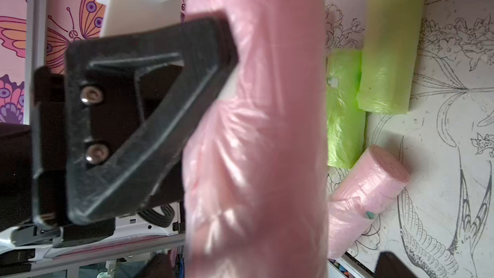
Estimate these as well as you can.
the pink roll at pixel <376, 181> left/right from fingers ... 10.4 centimetres right
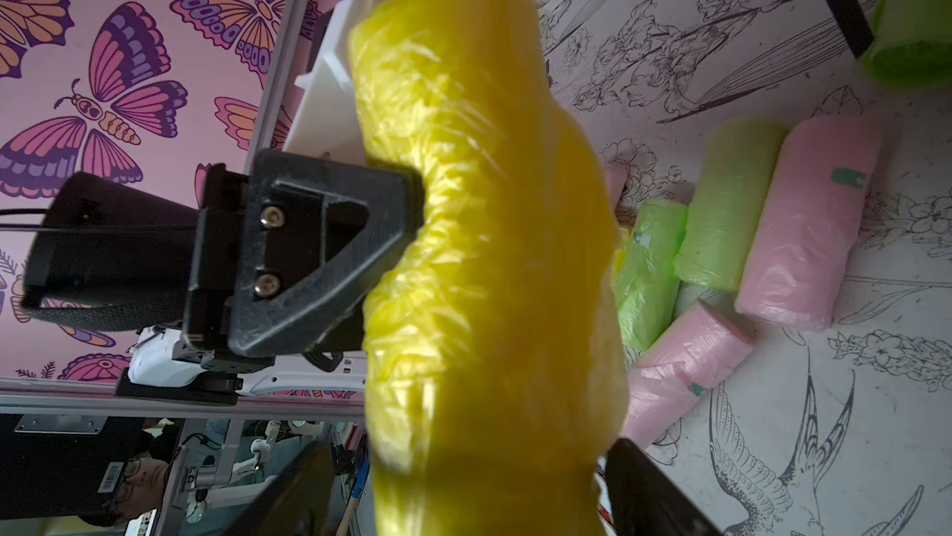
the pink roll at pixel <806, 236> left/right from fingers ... 23.0 centimetres right
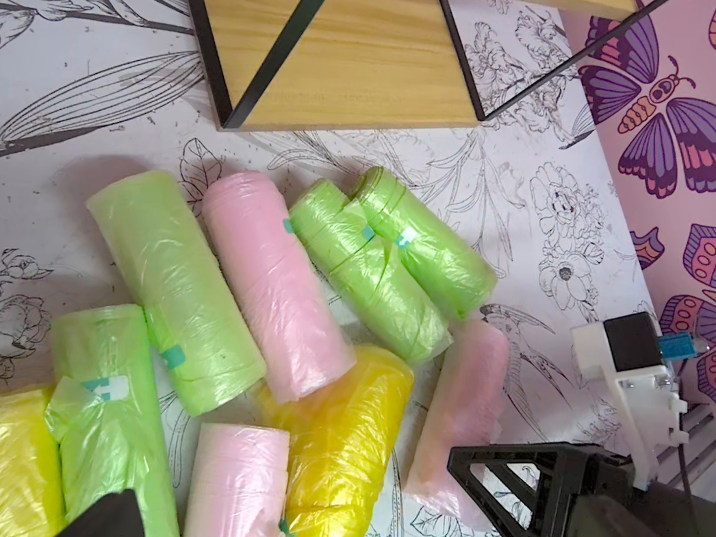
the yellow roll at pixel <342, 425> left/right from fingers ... 1.1 centimetres left
